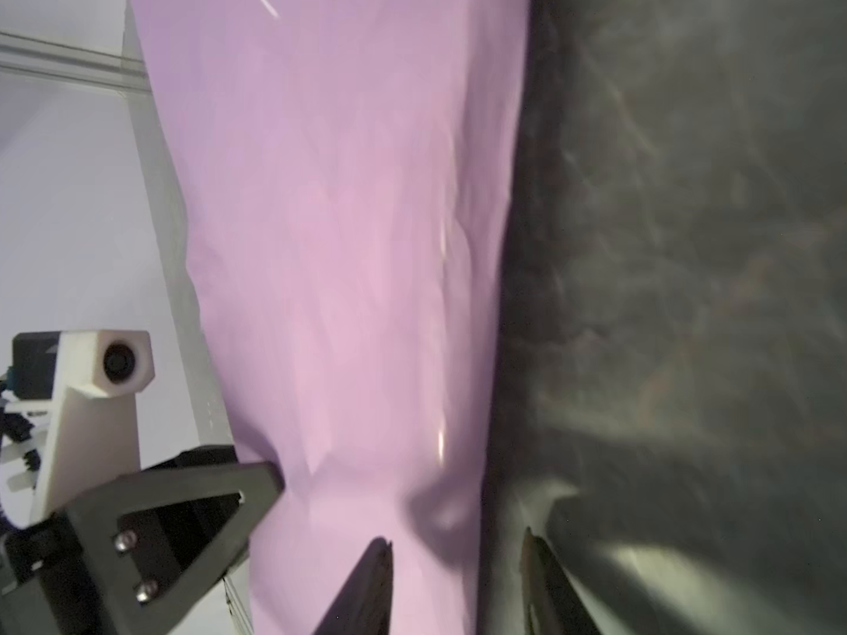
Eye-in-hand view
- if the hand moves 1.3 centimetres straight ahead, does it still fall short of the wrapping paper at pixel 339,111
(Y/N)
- Y
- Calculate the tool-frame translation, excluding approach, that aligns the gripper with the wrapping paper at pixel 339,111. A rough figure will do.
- 0.02 metres to the left, 0.09 metres up
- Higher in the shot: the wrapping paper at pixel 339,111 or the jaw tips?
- the wrapping paper at pixel 339,111
